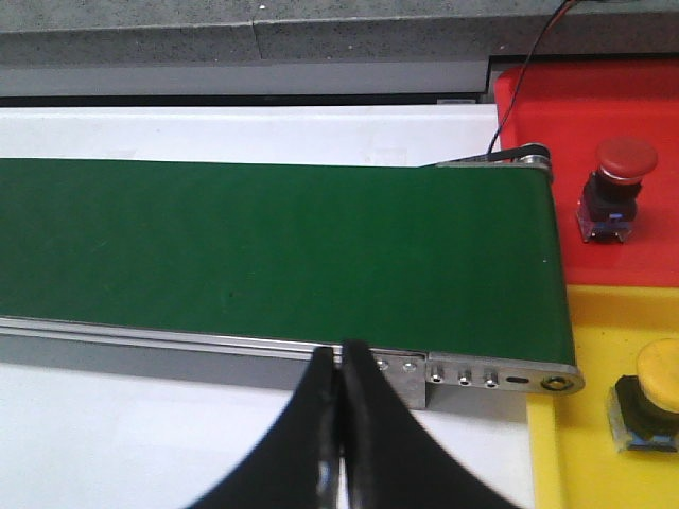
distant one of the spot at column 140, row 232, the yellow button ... The spot at column 140, row 232
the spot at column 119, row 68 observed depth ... 56.1cm
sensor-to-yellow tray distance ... 34.6cm
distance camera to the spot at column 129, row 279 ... 34.2cm
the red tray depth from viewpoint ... 49.4cm
